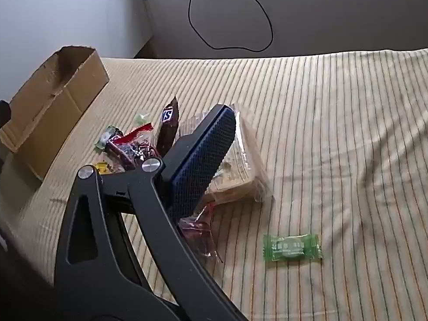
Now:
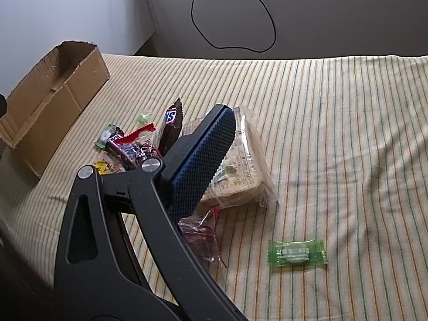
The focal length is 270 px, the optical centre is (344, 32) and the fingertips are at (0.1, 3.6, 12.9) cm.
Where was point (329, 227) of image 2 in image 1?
[324, 221]
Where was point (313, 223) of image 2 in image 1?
[308, 217]
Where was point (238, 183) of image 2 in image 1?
[233, 179]
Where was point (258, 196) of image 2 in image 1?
[252, 191]
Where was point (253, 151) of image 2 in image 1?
[248, 147]
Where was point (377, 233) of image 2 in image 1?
[372, 227]
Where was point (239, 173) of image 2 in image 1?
[233, 169]
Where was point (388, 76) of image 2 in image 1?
[383, 70]
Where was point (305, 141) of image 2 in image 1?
[300, 136]
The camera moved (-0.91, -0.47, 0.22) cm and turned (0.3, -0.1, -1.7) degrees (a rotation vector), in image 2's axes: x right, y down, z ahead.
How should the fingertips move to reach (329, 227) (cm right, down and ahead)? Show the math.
Match in image 1: (324, 221)
Lens distortion: too large to triangulate
Depth by eye ≈ 18.6 cm
Right of the camera ≈ -1.2 cm
Down from the camera ≈ 16.7 cm
From the fingertips = (right, down, depth) - fingertips = (-1.2, 16.7, 18.6) - (0.1, 3.6, 12.9) = (-1.3, 13.1, 5.7) cm
Between the fingers? no
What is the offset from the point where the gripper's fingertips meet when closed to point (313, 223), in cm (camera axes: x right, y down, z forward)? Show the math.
Match in image 1: (308, 217)
Lens distortion: too large to triangulate
Depth by eye ≈ 19.0 cm
Right of the camera ≈ -2.7 cm
Down from the camera ≈ 16.7 cm
From the fingertips = (right, down, depth) - fingertips = (-2.7, 16.7, 19.0) - (0.1, 3.6, 12.9) = (-2.8, 13.1, 6.1) cm
Between the fingers? no
